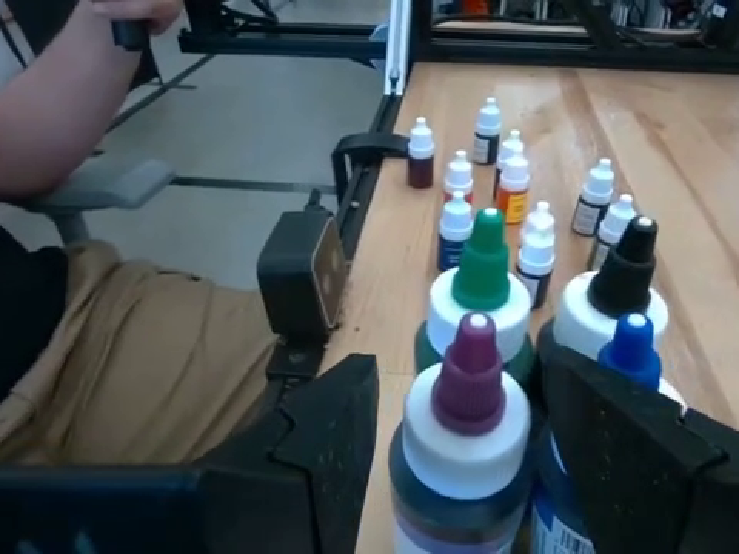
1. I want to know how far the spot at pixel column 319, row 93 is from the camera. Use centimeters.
The depth of the spot at pixel column 319, row 93 is 264.7 centimeters.
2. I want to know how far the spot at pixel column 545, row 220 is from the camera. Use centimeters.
The depth of the spot at pixel column 545, row 220 is 24.7 centimeters.
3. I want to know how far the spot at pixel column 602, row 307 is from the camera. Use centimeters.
The depth of the spot at pixel column 602, row 307 is 12.2 centimeters.
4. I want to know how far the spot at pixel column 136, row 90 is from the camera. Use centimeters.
The depth of the spot at pixel column 136, row 90 is 279.8 centimeters.
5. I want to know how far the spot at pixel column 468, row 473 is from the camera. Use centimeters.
The depth of the spot at pixel column 468, row 473 is 10.7 centimeters.
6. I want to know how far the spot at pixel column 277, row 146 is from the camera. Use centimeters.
The depth of the spot at pixel column 277, row 146 is 219.0 centimeters.
